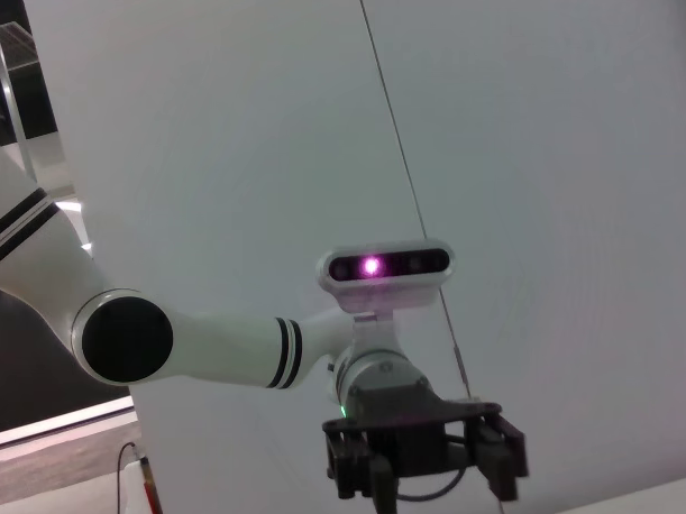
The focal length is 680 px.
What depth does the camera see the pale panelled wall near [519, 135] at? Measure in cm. About 80.5 centimeters.
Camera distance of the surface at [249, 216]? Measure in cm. Estimated at 81.0 centimeters.
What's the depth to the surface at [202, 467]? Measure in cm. 79.9 centimeters from the camera.
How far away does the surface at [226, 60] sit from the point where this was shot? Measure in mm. 814 millimeters.
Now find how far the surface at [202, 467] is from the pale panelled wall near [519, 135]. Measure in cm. I'd say 53.9 centimeters.
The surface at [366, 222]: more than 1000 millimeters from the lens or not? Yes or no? no
